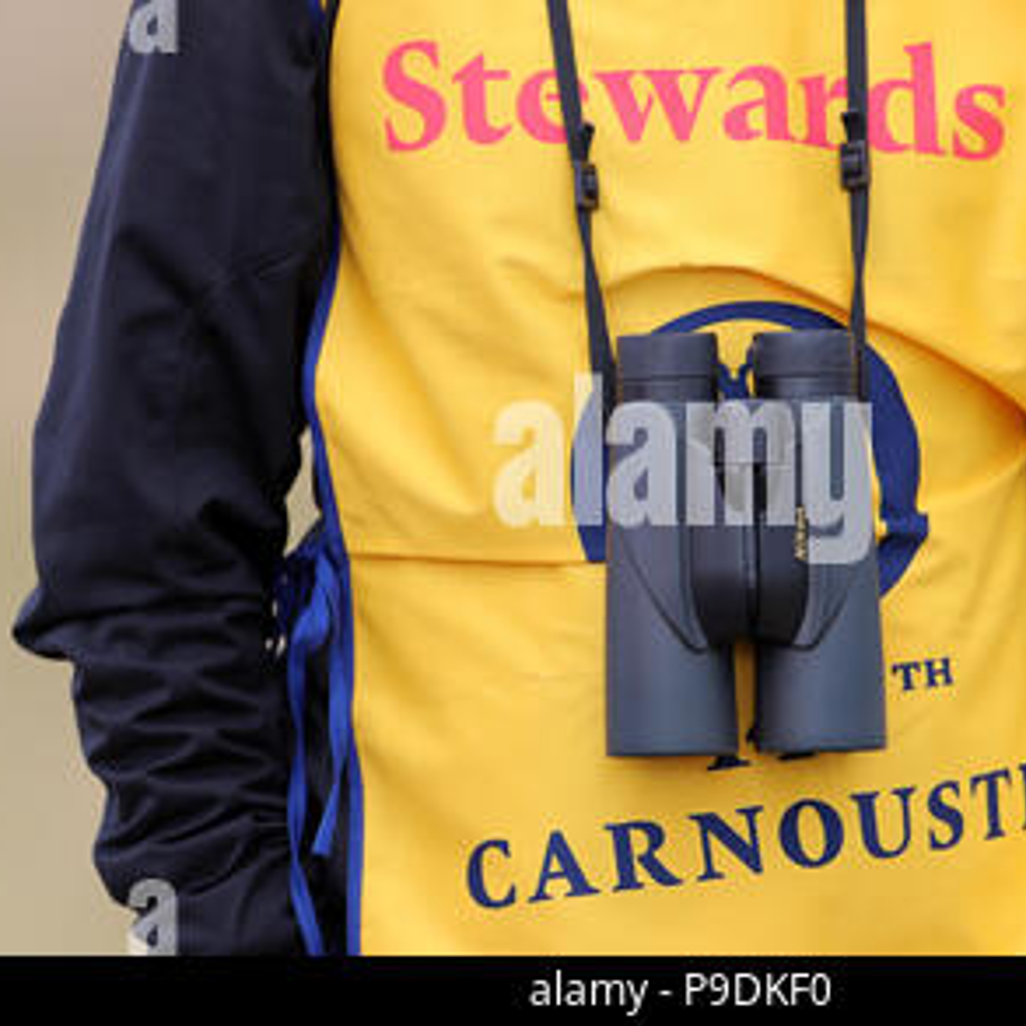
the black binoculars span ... 145 millimeters.
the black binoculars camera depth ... 1059 millimeters.
